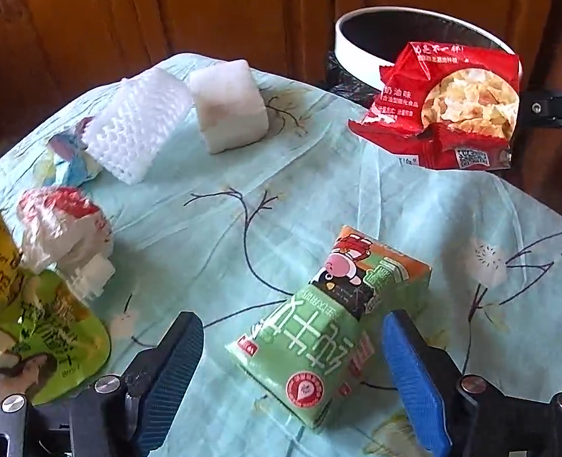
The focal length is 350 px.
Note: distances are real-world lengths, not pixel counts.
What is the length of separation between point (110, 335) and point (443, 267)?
185 millimetres

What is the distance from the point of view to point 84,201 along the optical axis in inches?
7.06

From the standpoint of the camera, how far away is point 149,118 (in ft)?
0.69

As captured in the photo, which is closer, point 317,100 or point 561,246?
point 561,246

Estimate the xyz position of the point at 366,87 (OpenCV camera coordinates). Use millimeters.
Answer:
(76, -127, 289)

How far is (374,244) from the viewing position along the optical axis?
5.61 inches

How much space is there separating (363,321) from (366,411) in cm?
5.0

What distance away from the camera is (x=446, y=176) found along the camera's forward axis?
0.704 ft

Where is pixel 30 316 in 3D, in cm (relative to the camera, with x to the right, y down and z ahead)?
(-13.9, 4.8, 15.3)

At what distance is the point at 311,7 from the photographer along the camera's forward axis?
0.60 m

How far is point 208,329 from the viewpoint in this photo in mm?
169

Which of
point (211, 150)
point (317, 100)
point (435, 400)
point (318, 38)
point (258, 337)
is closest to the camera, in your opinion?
point (435, 400)

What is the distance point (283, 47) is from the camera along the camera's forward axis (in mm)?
693

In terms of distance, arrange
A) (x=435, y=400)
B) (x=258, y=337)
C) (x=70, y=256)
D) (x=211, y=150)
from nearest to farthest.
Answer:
(x=435, y=400) → (x=258, y=337) → (x=70, y=256) → (x=211, y=150)

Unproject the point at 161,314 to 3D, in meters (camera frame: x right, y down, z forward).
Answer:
(-0.064, 0.046, 0.175)

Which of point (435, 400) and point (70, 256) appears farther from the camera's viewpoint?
point (70, 256)

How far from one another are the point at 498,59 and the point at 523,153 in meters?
0.83

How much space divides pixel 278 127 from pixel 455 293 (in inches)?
6.77

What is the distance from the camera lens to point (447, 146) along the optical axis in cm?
13.2

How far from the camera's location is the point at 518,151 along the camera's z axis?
76.8cm

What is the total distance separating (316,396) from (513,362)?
11.0cm

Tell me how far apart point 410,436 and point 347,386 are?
0.134ft

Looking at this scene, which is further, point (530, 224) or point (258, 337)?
point (530, 224)
